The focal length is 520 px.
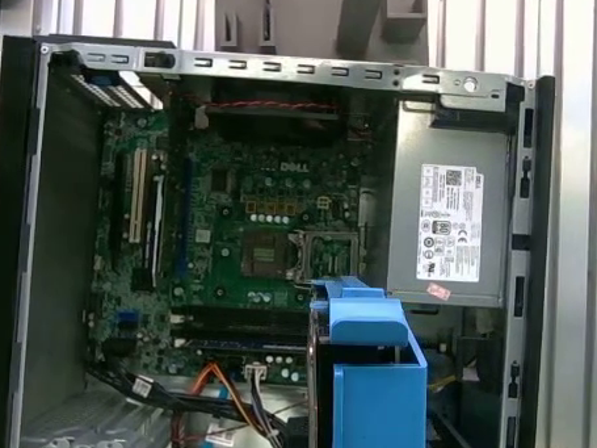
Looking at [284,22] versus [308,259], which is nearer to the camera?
[308,259]

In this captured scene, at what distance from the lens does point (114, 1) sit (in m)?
0.526

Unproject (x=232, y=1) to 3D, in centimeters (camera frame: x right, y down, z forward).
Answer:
(-6.3, -21.6, 51.5)

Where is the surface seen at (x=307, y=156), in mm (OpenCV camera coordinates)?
(9, -63, 494)

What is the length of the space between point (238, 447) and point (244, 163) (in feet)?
0.827

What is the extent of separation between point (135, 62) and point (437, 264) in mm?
237

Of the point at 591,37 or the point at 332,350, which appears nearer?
the point at 332,350

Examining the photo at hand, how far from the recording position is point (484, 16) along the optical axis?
521 mm

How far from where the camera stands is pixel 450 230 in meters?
0.347

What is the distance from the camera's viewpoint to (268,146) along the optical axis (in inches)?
19.44

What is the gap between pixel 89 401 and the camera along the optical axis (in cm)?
45.1

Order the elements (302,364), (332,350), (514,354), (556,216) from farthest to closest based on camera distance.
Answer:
(556,216) → (302,364) → (514,354) → (332,350)

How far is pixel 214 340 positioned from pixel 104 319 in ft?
0.347

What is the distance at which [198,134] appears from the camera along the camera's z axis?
49.5 cm

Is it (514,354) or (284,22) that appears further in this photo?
(284,22)

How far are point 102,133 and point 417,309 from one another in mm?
341

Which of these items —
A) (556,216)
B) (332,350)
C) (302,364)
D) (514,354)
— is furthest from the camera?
(556,216)

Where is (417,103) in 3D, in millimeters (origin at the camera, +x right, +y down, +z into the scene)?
(81, -82, 352)

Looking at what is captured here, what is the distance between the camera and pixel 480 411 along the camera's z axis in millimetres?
386

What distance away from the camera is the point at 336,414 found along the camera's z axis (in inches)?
4.29

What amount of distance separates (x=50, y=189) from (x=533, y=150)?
0.331 m

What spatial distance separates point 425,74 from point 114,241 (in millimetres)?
313

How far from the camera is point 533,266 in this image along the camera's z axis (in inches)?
13.11
